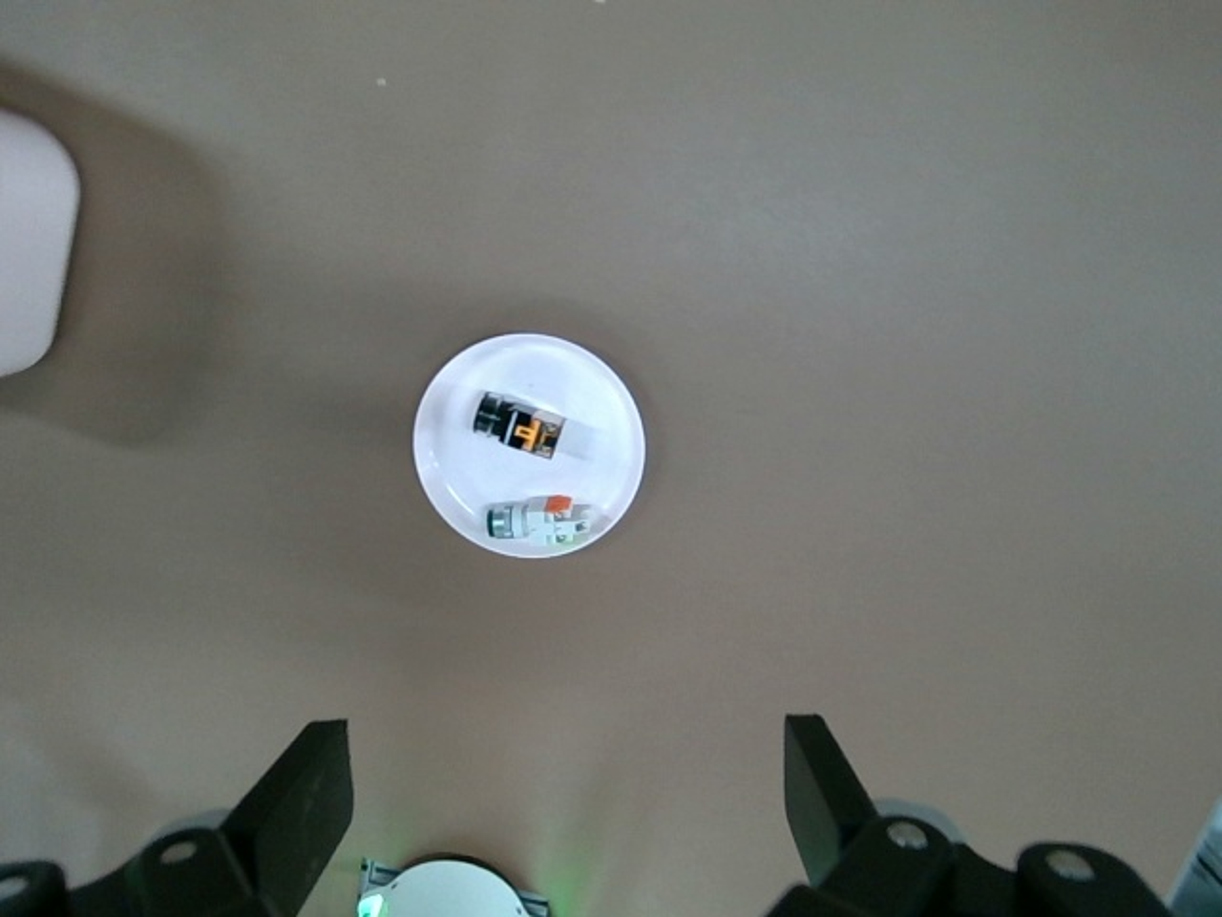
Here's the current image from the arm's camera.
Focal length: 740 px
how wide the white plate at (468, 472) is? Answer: 7.3 inches
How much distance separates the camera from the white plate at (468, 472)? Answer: 24.1 inches
